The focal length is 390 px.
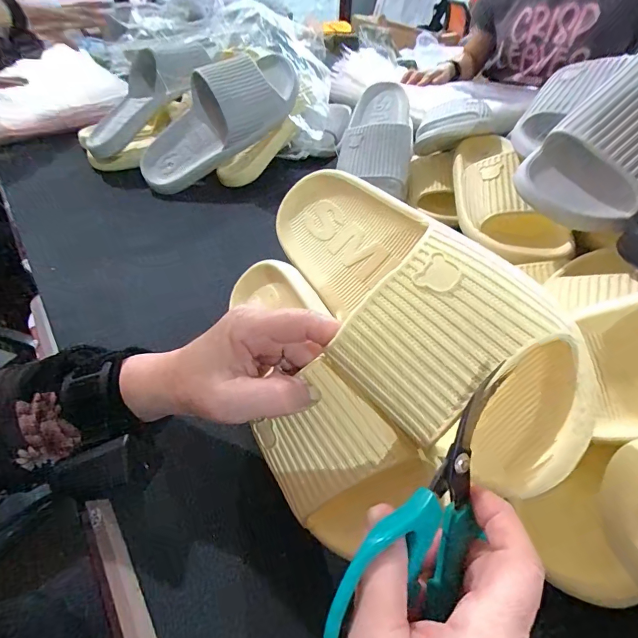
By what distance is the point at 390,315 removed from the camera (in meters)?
0.199

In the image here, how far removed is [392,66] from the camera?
1.006 meters

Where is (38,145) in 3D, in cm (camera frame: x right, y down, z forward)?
(-50.2, -31.1, 69.9)

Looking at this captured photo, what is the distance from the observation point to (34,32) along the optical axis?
0.788 meters

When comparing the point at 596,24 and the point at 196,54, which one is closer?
the point at 196,54

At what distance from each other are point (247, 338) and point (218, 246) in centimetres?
52.9

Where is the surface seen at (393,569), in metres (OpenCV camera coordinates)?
(0.031, 0.104, 0.162)

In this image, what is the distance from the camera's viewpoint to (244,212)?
628mm

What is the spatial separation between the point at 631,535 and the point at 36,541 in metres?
0.351

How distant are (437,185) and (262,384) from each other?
18.03 inches

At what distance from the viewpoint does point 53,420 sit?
0.263 m

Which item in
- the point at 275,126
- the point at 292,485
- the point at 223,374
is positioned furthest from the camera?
the point at 275,126

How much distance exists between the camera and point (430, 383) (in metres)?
0.196

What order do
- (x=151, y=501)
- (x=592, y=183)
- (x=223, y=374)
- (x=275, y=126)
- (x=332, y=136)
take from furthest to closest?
1. (x=332, y=136)
2. (x=275, y=126)
3. (x=592, y=183)
4. (x=151, y=501)
5. (x=223, y=374)

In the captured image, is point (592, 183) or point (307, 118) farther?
point (307, 118)

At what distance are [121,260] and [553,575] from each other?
29.91 inches

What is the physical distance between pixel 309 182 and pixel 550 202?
0.201 metres

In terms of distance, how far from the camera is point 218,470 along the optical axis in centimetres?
29.5

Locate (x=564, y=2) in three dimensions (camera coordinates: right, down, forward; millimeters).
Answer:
(556, -716, 882)

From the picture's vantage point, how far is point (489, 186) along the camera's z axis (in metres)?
0.426

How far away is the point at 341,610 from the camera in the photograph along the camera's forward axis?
16.1cm

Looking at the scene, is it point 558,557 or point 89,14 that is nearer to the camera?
point 558,557

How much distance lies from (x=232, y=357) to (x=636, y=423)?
237 mm
